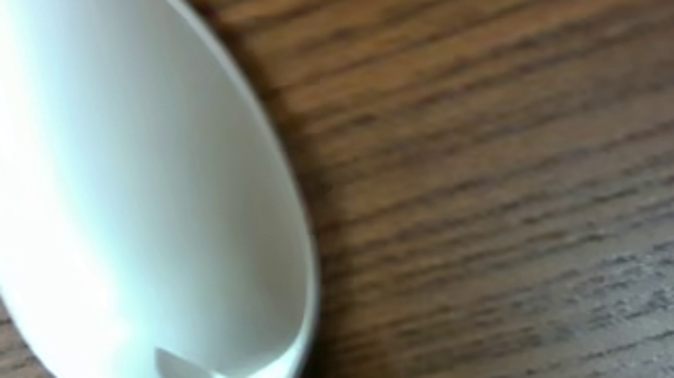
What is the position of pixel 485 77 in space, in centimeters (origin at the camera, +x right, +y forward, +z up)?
(1.6, 7.7, 1.2)

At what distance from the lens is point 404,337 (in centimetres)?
8.5

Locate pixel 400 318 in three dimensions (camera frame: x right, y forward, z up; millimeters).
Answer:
(8, 84, -16)

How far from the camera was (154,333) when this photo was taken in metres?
0.08

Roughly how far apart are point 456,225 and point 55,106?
0.156 ft

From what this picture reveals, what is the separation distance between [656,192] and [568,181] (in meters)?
0.01

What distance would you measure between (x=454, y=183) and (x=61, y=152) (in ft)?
0.15

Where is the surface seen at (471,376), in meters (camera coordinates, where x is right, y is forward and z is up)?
(0.017, 0.087, -0.025)

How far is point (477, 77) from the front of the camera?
0.08 meters

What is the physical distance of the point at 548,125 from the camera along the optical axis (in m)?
0.08

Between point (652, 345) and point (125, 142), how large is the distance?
0.07m

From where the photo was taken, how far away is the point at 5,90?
0.242 ft

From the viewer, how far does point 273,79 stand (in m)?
0.08

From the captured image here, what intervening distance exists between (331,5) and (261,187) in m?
0.02

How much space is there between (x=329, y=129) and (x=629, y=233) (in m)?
0.04

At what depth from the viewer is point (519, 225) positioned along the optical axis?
8.2 cm

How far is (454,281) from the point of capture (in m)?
0.08

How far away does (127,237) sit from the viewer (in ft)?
0.25
